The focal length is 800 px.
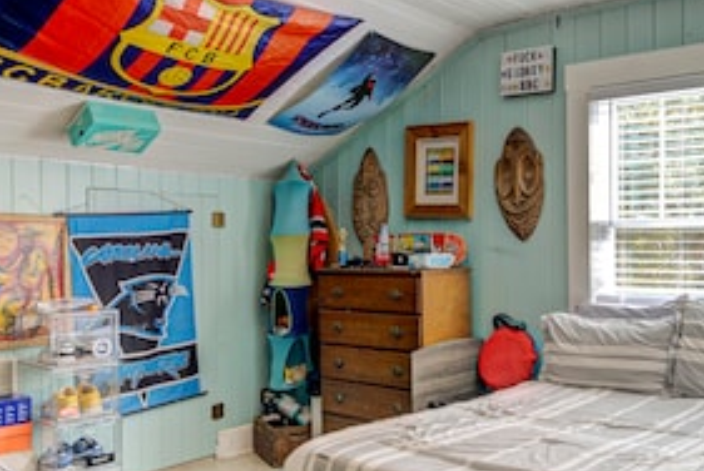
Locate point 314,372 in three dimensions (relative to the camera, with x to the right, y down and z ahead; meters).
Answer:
(-0.21, 0.81, 4.72)

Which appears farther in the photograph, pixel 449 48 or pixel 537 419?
pixel 449 48

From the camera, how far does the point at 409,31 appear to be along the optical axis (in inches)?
162

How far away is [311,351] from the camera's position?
4.79 m

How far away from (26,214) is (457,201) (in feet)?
6.91

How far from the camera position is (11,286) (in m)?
3.85

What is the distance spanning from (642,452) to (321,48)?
254 cm

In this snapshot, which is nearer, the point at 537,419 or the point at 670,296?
the point at 537,419

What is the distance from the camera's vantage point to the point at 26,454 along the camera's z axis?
12.6ft

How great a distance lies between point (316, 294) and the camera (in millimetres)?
4620

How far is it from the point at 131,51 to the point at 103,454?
1818 millimetres

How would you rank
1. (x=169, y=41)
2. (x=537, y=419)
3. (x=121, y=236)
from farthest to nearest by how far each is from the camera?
(x=121, y=236), (x=169, y=41), (x=537, y=419)

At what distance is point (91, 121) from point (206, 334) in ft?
4.77

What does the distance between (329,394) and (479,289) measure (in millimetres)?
987

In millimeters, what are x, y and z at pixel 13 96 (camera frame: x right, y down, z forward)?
(-1351, -545, 3509)

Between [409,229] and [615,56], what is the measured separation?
145 cm

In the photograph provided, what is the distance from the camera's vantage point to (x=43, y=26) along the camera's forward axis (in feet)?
10.3

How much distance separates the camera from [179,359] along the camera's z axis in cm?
448

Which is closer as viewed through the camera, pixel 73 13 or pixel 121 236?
pixel 73 13

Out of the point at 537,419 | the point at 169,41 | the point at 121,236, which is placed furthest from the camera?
the point at 121,236

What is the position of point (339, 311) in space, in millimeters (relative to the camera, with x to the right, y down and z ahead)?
(-56, 415, 4290)

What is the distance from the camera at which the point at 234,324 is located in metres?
4.80

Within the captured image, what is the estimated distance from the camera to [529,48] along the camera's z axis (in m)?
4.13
